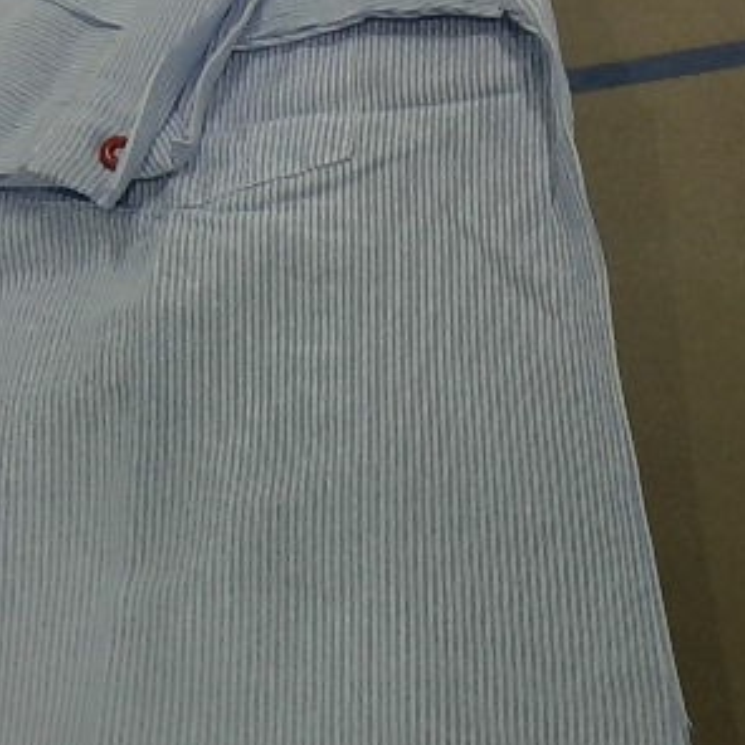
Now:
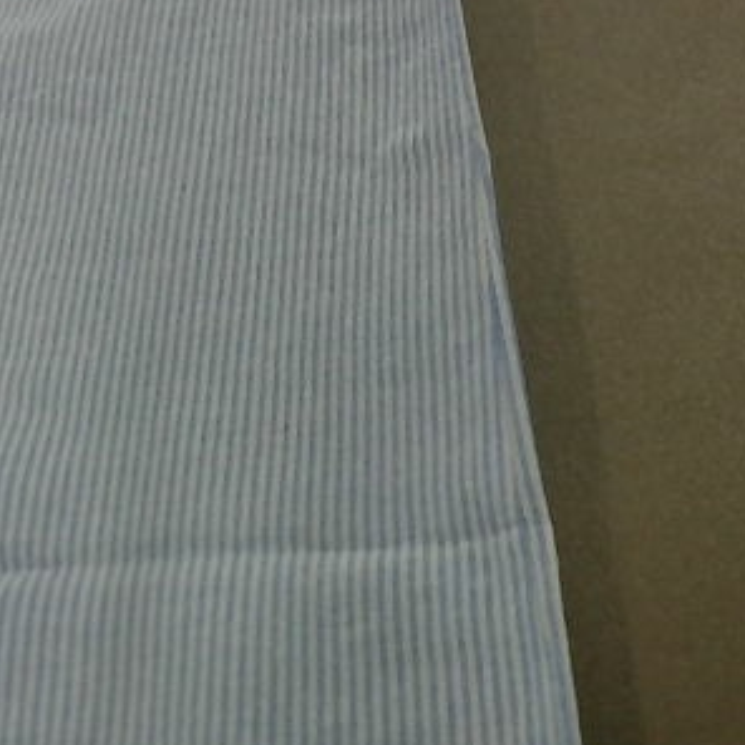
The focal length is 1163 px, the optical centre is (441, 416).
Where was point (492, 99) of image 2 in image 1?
[676, 613]
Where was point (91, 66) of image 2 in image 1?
[335, 543]
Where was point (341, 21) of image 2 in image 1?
[543, 515]
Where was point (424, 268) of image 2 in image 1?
out of view
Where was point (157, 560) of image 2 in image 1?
out of view
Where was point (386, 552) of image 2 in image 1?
out of view
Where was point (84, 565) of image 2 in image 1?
out of view
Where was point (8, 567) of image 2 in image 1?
out of view
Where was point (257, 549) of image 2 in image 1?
out of view
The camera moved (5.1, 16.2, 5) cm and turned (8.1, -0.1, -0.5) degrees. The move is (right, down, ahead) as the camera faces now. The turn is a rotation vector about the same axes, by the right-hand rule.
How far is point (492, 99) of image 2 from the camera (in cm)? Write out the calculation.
Match in image 1: (676, 613)
Lens distortion: small
Without the rotation = (676, 613) rotated by (-8.1, 0.1, 0.5) degrees = (684, 790)
Shift in y = 790 - 99 = 691 px
Pixels from centre = 790 - 416 = 374 px
Depth = (focal length * move down - pixels from centre * move ahead) / shift = (1163 * 16.2 - 374 * 5) / 691 = (18840.6 - 1870) / 691 = 16970.6 / 691 = 24.6 cm
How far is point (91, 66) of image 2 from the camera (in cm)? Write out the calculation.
Match in image 1: (335, 543)
Lens distortion: small
Without the rotation = (335, 543) rotated by (-8.1, 0.1, 0.5) degrees = (332, 712)
Shift in y = 712 - 66 = 646 px
Pixels from centre = 712 - 416 = 296 px
Depth = (focal length * move down - pixels from centre * move ahead) / shift = (1163 * 16.2 - 296 * 5) / 646 = (18840.6 - 1480) / 646 = 17360.6 / 646 = 26.9 cm
